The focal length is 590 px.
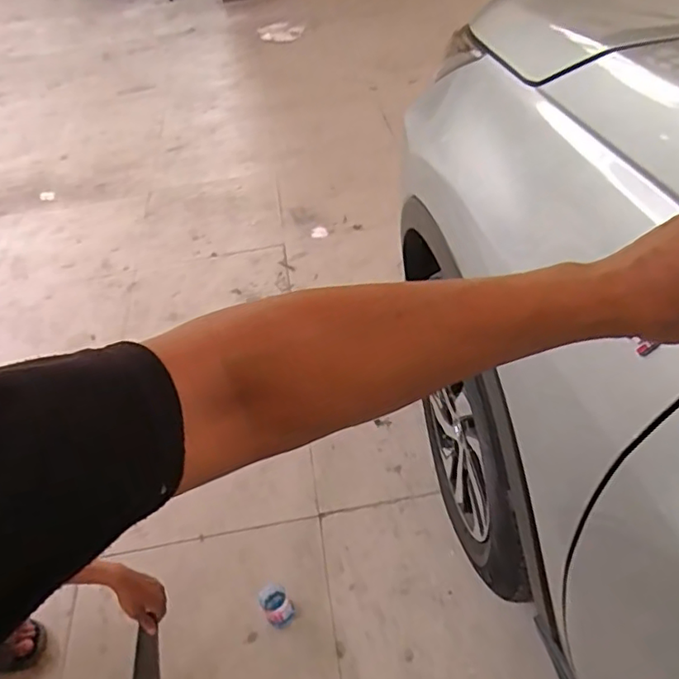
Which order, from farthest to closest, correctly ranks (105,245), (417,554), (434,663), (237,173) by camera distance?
(237,173)
(105,245)
(417,554)
(434,663)

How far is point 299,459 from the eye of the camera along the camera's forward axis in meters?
1.496

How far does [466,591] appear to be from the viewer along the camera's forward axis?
1271 millimetres

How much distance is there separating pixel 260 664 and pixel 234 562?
22.9cm

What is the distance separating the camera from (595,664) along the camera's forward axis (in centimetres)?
115.6

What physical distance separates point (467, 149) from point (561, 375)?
570mm

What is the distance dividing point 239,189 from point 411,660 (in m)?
1.953

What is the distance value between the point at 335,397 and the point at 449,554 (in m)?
1.143

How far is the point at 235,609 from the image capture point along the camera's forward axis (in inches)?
50.75

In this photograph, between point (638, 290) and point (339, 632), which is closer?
point (638, 290)

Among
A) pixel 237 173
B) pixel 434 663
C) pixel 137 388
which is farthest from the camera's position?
pixel 237 173

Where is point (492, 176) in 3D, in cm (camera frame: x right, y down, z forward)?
(29.9, -31.9, 114.4)

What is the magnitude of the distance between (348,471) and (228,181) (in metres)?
1.583

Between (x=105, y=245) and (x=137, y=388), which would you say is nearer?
(x=137, y=388)

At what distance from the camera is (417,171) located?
104.3 centimetres

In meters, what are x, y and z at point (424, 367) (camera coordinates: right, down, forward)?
(0.047, 0.016, 0.323)

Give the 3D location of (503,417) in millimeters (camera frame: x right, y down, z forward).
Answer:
(213, 102, 761)

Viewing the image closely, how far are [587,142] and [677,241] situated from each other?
430 mm

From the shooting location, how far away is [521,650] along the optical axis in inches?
46.13

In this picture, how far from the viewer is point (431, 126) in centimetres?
108.9

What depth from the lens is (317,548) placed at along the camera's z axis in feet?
4.498

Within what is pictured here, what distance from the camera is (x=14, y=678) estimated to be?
1.207 meters
